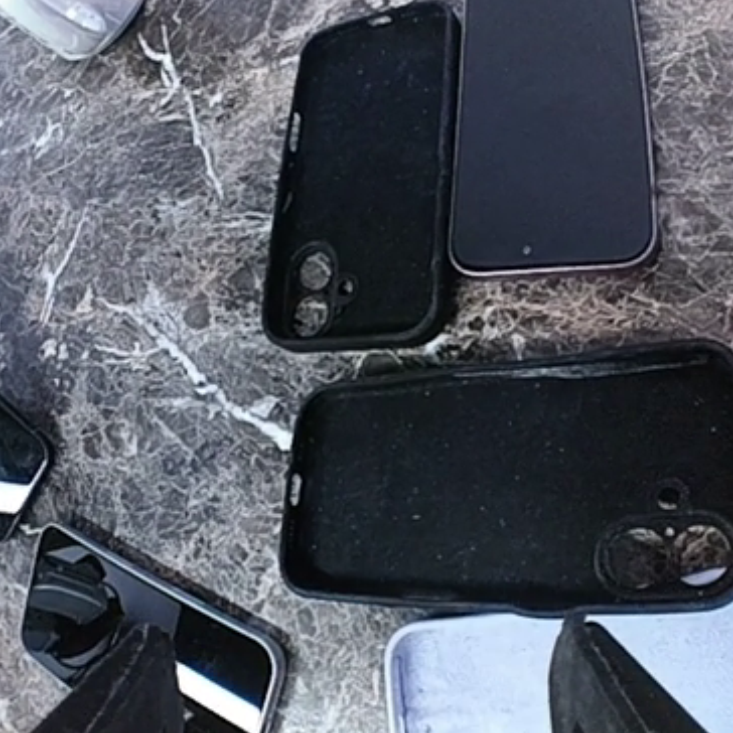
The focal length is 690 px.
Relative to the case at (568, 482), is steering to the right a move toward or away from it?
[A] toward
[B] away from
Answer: A
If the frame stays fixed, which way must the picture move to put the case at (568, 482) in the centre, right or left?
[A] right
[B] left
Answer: B
